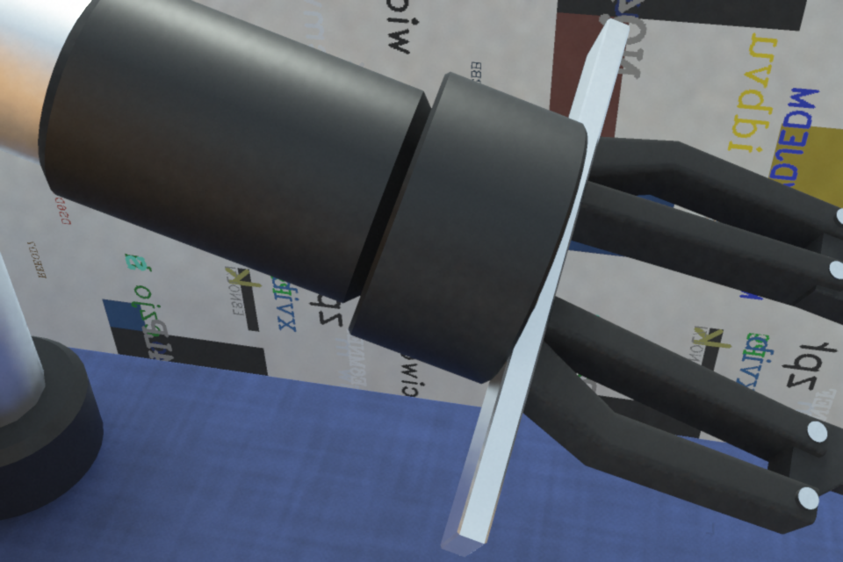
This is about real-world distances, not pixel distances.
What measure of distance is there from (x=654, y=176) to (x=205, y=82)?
10.7 centimetres

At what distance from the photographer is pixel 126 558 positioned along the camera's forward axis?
0.354 metres

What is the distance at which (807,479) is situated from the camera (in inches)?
8.33

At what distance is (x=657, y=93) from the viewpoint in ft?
1.798

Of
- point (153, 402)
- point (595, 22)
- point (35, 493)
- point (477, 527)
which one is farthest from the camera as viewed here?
point (595, 22)

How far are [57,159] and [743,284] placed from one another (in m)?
0.156

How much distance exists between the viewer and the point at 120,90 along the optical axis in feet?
0.645

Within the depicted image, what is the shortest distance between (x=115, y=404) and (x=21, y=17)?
0.237 m

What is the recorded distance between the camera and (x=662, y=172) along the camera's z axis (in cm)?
23.6

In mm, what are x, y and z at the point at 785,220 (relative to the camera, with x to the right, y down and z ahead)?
(87, -14, 239)

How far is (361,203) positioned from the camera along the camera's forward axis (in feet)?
0.655

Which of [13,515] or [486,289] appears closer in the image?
[486,289]

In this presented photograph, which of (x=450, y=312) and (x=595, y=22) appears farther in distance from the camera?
(x=595, y=22)

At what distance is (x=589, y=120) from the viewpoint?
235mm

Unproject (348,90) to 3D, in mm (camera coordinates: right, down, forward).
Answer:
(-15, -39, 205)

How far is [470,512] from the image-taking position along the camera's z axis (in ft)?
0.628

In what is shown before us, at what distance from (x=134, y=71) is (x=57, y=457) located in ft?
0.682

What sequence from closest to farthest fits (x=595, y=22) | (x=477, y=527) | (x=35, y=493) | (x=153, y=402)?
(x=477, y=527) < (x=35, y=493) < (x=153, y=402) < (x=595, y=22)

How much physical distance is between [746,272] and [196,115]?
5.09 inches

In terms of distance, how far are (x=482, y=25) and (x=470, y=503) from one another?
396 mm

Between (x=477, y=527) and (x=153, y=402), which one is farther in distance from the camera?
(x=153, y=402)

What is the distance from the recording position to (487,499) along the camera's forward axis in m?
0.193

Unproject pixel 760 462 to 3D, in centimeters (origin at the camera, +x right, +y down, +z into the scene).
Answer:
(12.9, 6.9, 38.3)
